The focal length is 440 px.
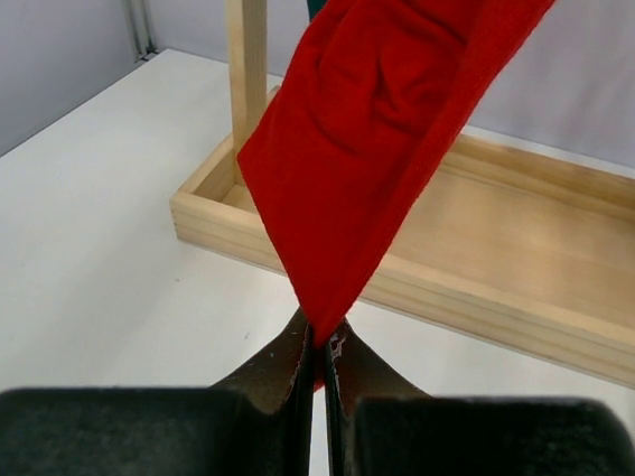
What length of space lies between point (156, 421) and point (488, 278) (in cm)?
42.3

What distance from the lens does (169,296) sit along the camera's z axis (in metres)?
0.380

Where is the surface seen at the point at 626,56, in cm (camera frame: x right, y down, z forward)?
(38.0, -22.3, 52.6)

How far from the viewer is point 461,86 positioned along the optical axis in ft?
0.295

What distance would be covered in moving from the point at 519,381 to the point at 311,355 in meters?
0.312

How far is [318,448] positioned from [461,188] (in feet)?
1.476

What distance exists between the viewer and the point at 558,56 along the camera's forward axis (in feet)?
1.811

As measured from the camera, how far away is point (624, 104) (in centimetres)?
56.0

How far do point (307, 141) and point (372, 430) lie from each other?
3.42 inches

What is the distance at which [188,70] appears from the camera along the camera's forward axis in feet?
2.206

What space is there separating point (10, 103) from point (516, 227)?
62.7 cm

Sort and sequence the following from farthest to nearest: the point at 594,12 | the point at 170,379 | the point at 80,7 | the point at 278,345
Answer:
1. the point at 80,7
2. the point at 594,12
3. the point at 170,379
4. the point at 278,345

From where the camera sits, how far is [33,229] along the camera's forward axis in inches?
16.66

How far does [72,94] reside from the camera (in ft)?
2.094

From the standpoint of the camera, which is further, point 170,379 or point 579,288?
point 579,288

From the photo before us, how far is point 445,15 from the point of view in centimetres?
9.7

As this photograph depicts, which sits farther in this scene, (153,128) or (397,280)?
(153,128)

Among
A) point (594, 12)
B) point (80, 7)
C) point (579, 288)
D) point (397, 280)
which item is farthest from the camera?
point (80, 7)

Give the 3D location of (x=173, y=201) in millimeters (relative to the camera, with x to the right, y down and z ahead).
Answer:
(-127, -33, 392)

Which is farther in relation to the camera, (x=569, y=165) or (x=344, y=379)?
(x=569, y=165)

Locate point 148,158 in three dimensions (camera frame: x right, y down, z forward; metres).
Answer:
(-0.195, -0.092, 0.513)

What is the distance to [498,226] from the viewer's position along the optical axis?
46.8 centimetres

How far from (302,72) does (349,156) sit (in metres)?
0.028
